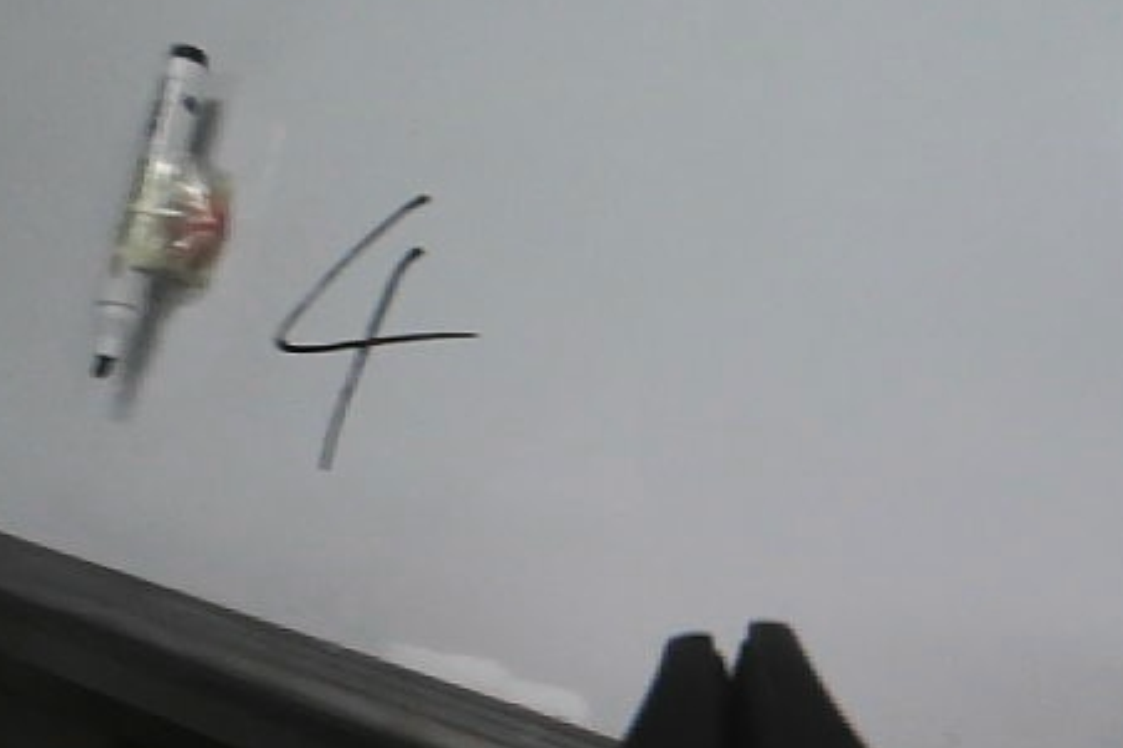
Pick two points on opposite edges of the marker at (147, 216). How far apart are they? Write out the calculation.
True span ≈ 12.7 cm
Edges: (102, 375), (195, 48)
Span in the image = √((195 - 102)² + (375 - 48)²) = 340 px
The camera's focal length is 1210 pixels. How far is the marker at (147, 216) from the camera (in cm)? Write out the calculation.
Distance from the camera = focal length × true span / span in the image = 1210 × 12.7 / 340 = 45.2 cm
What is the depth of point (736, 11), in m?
0.383
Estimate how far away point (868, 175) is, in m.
0.344
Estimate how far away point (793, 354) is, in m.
0.337
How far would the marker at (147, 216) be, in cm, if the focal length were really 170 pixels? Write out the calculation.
Distance from the camera = focal length × true span / span in the image = 170 × 12.7 / 340 = 6.3 cm
